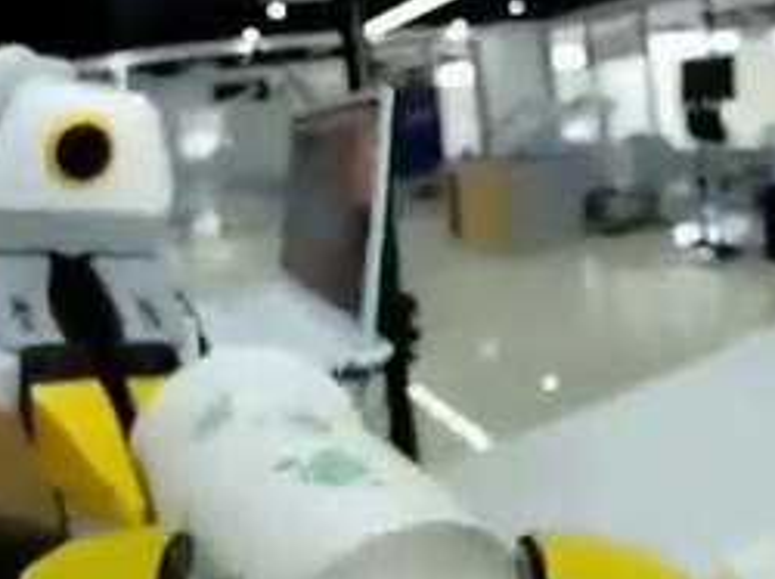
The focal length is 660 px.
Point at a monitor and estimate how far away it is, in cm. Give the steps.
Pixel: (336, 168)
Edge pixels: (328, 305), (344, 101)
Size in the image = √((344 − 328)² + (305 − 101)²) = 205 px
True size ≈ 21.7 cm
Distance from the camera = focal length × true size ÷ size in the image = 660 × 21.7 ÷ 205 = 69.9 cm
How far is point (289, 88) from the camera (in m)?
6.064
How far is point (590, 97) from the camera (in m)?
5.261
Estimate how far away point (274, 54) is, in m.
6.035
